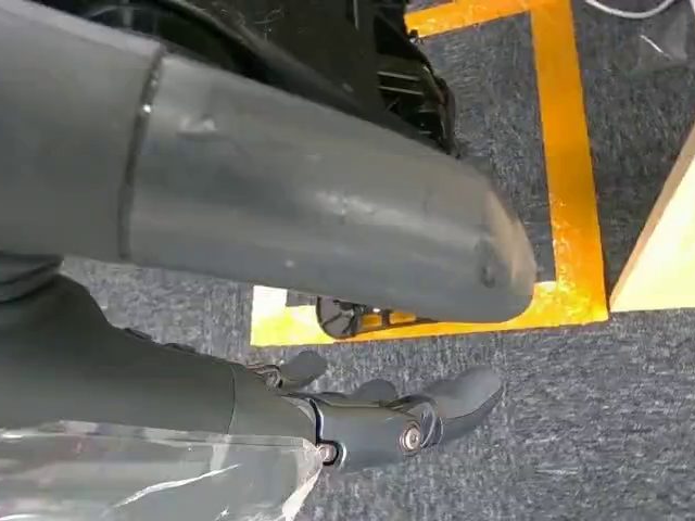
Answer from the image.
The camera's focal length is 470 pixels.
larger camera distance the point at (531, 161) or the point at (665, 421) - The point at (531, 161)
nearest to cam (the point at (547, 455)|the point at (543, 145)) - The point at (547, 455)
nearer to lens (the point at (687, 466) / the point at (358, 320)) - The point at (687, 466)
point-to-point distance the point at (531, 161)–the point at (665, 421) - 0.387 meters
Euclidean distance the point at (500, 147) to the point at (358, 320) - 0.341 meters
